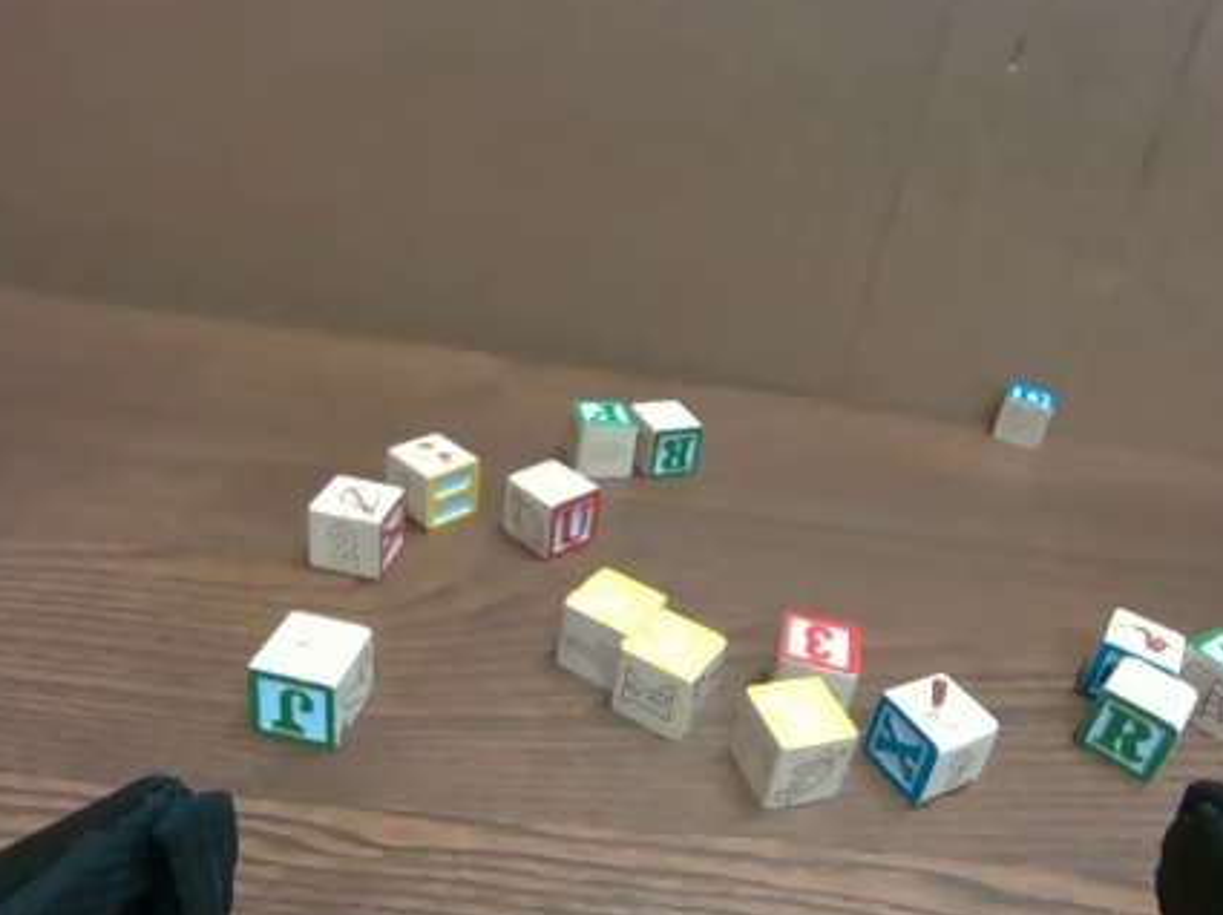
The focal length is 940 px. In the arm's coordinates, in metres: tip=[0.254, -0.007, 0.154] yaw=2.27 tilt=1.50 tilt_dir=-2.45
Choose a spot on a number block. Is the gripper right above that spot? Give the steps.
Number block: at (309, 668)
Spot straight below the gripper: below the picture
Error right in the picture ≈ -0.091 m
Error up in the picture ≈ 0.167 m
Picture right, in the arm's axes = (cos(yaw), sin(yaw)) = (cos(2.27), sin(2.27)) = (-0.644, 0.765)
Picture up, in the arm's axes = (-sin(yaw), cos(yaw)) = (-0.765, -0.644)
Move = error right × picture right + error up × picture up = -0.091 × (-0.644, 0.765) + 0.167 × (-0.765, -0.644) = (-0.069, -0.177) m
New position = tip + move = (0.254, -0.007) + (-0.069, -0.177) = (0.185, -0.184) m
Length of the move = √((-0.069)² + (-0.177)²) = 0.190 m
Lined up (within 0.02 m)? 0.190 ≥ 0.02, so no
